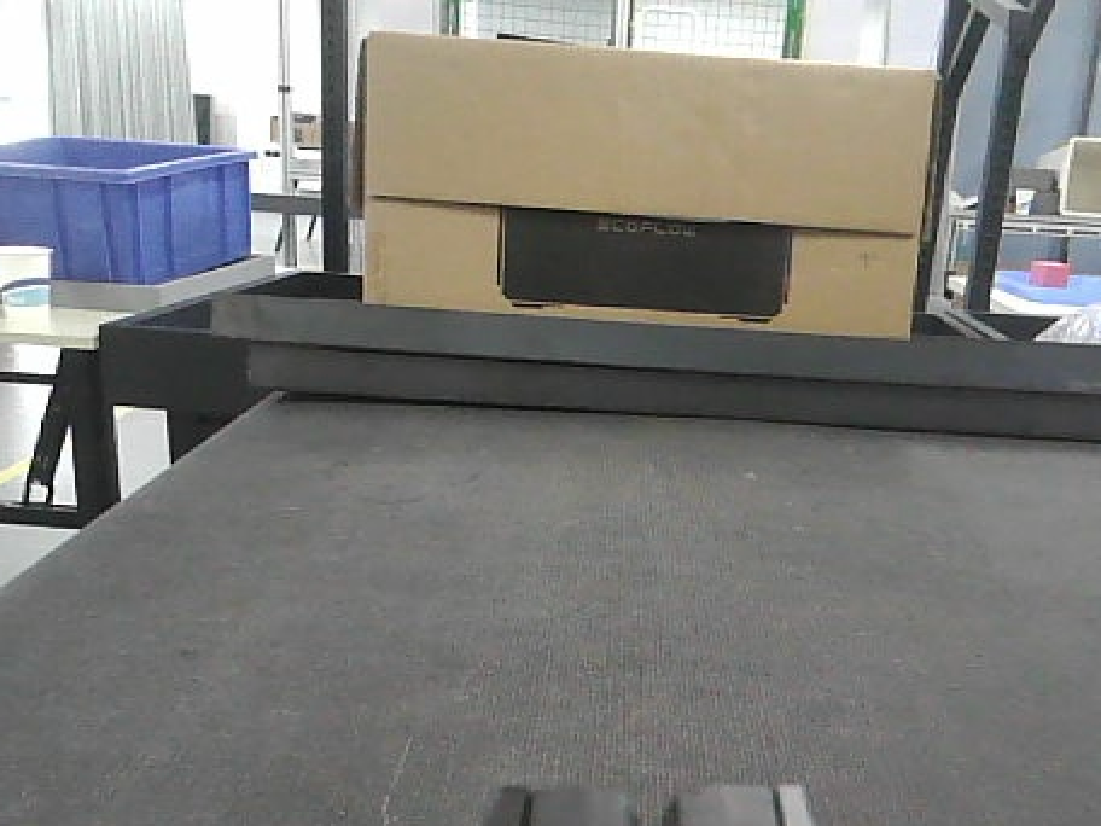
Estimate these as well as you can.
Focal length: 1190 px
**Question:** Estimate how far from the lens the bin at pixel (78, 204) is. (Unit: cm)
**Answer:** 142.8 cm

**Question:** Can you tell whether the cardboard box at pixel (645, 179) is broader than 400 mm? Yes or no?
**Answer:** No

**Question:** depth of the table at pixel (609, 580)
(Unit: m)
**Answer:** 0.623 m

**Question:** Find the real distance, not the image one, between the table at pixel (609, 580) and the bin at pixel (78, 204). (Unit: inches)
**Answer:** 43.7 in

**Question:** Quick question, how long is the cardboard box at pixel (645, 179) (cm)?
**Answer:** 45.5 cm

